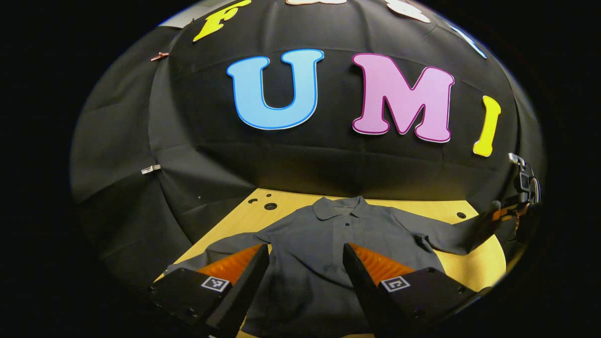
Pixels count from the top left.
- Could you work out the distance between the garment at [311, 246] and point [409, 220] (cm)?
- 34.9 cm
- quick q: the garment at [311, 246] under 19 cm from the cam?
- no
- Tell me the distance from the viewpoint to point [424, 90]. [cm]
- 30.2 cm
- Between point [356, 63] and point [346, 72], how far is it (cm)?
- 4.8 cm
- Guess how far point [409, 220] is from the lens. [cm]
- 42.6 cm
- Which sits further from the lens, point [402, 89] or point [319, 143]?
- point [319, 143]
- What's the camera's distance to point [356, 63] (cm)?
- 33.5 cm
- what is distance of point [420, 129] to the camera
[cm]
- 36.6 cm
